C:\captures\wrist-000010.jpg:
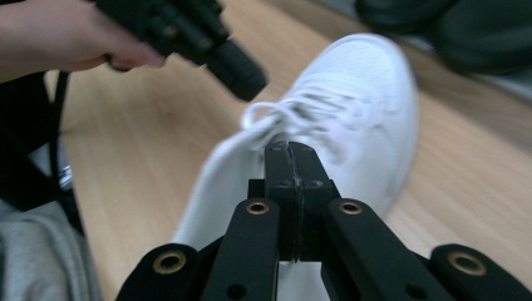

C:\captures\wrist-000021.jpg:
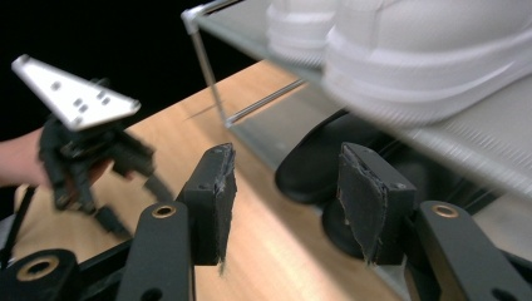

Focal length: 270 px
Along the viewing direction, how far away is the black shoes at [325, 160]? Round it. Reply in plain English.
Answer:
Along the camera's viewing axis, the black shoes at [325, 160] is 35 cm out.
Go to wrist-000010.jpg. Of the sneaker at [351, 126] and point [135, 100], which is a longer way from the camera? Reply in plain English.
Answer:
Of the sneaker at [351, 126] and point [135, 100], the more distant from the viewpoint is point [135, 100].
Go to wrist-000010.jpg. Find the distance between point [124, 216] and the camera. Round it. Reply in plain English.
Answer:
Point [124, 216] sits 26 cm from the camera.
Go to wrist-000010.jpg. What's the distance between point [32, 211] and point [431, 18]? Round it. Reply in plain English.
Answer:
Taking depth into account, point [32, 211] and point [431, 18] are 45 cm apart.
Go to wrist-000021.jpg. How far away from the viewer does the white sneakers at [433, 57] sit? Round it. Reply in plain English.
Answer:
In camera coordinates, the white sneakers at [433, 57] has a depth of 14 cm.
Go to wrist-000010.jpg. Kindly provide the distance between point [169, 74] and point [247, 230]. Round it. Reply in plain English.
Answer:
The straight-line distance between point [169, 74] and point [247, 230] is 33 cm.
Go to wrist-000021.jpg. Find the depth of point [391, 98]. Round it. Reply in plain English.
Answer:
Point [391, 98] appears at a camera distance of 15 cm.
